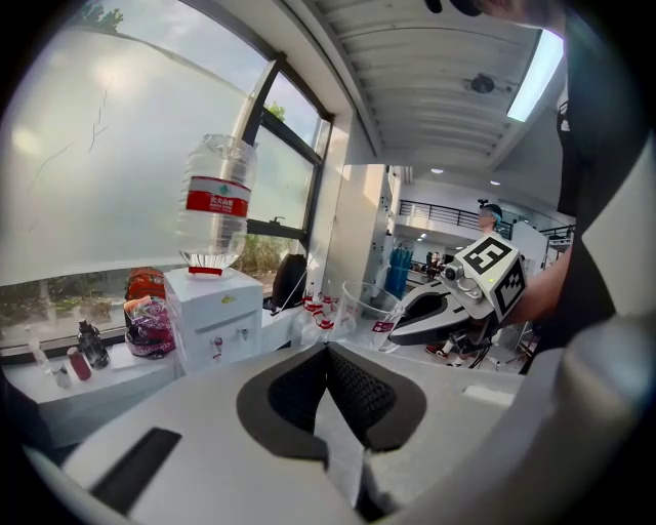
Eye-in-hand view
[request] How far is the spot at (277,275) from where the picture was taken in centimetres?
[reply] From the lens, the spot at (277,275) is about 136 cm away.
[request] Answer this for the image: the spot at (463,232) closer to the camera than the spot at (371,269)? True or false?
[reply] false
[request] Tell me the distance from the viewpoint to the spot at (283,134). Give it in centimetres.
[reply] The spot at (283,134) has a depth from the camera of 105 cm.
